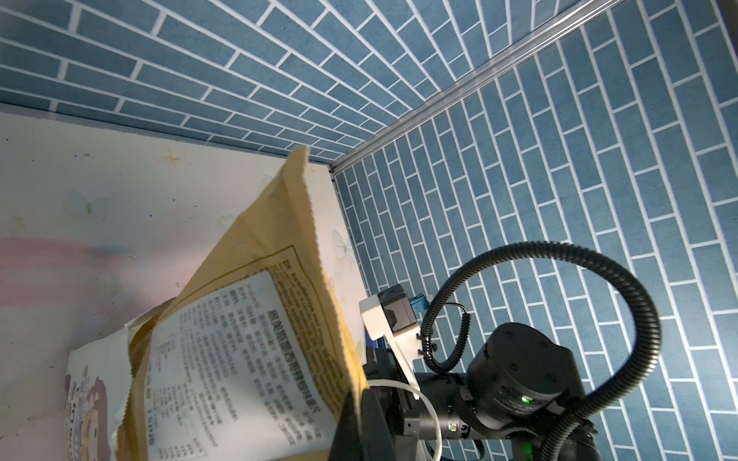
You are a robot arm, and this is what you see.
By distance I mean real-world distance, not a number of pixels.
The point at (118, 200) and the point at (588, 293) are 36.2 inches apart.
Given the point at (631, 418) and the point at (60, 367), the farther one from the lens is the point at (631, 418).
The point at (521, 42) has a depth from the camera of 22.3 inches.
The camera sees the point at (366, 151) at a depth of 32.4 inches.
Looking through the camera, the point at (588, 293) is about 23.2 inches away.
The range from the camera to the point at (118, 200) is 15.3 inches.
